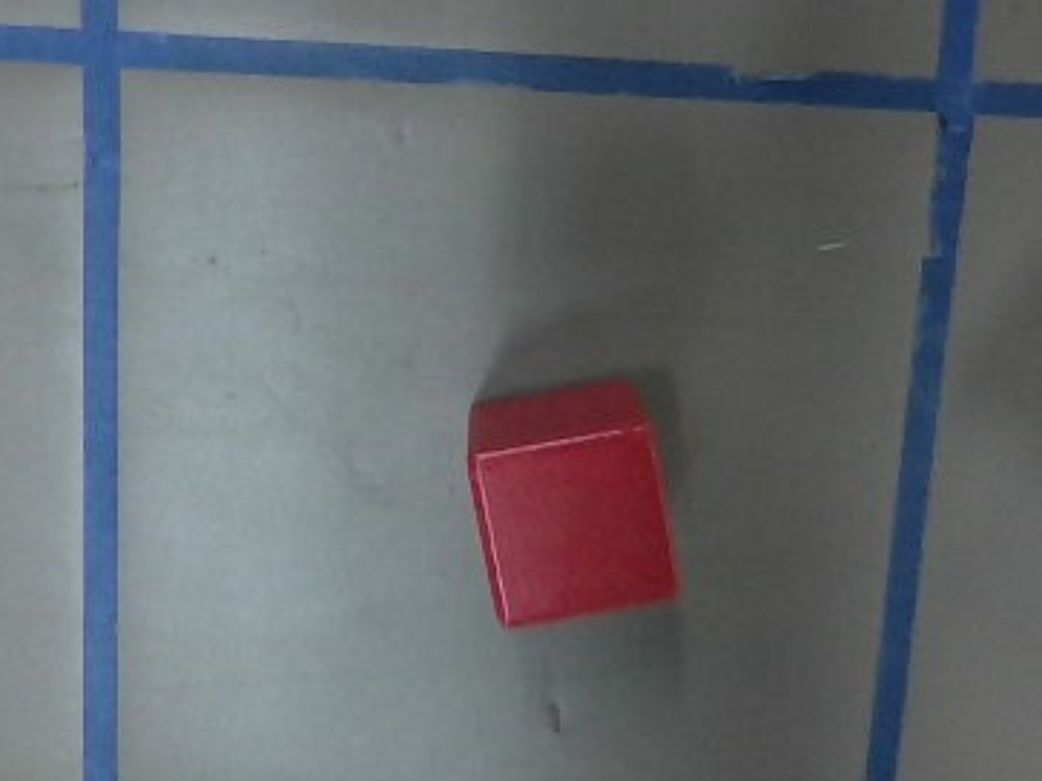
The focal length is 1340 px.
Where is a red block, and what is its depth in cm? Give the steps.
Location: (564, 463)
Edges: (551, 392), (590, 613)
Size in the image = √((590 − 551)² + (613 − 392)²) = 224 px
Physical size ≈ 6.3 cm
Depth = focal length × physical size ÷ size in the image = 1340 × 6.3 ÷ 224 = 37.7 cm
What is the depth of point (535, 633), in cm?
40.8
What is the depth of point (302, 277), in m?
0.380
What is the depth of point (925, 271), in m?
0.385
